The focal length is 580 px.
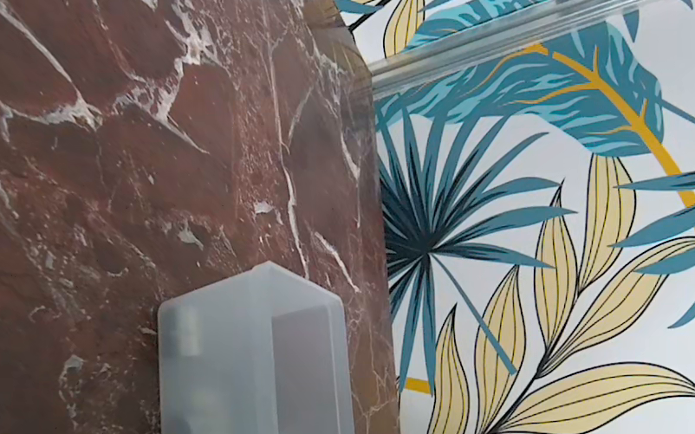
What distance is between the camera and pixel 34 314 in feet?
0.734

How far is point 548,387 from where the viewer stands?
2.406 feet

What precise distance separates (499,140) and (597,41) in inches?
6.65

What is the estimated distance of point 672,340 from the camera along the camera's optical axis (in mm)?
708

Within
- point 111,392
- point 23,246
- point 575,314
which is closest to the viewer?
point 23,246

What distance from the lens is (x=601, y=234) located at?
780mm

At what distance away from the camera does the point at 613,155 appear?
2.661ft

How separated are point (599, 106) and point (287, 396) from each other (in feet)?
2.115

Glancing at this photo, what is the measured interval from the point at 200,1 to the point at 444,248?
51.4 centimetres

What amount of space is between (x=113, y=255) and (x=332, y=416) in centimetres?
16.2

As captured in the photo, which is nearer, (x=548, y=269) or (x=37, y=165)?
(x=37, y=165)

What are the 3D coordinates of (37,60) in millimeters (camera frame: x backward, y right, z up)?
(-263, -140, 64)

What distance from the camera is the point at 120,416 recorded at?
0.256 m

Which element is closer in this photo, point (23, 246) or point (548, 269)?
point (23, 246)

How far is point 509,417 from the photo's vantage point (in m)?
0.736

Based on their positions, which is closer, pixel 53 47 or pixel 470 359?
pixel 53 47

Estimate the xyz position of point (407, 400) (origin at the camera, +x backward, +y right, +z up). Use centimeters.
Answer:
(-78.7, 8.1, -24.1)

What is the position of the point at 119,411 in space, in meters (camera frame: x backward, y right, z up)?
(-0.256, -0.109, -0.087)

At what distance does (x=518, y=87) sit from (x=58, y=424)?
31.30 inches

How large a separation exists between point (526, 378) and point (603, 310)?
0.393 ft

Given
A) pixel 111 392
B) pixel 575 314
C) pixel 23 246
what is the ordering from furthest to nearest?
pixel 575 314 > pixel 111 392 > pixel 23 246

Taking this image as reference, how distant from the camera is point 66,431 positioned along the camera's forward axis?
0.223 metres

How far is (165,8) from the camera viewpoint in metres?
0.380
